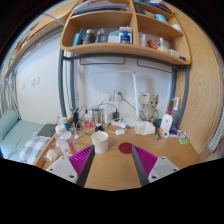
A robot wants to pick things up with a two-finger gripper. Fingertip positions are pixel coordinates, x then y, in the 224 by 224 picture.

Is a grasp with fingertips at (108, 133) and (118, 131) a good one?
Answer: No

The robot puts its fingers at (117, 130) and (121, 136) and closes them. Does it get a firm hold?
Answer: Yes

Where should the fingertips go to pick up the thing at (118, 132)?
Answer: [[115, 134], [125, 132]]

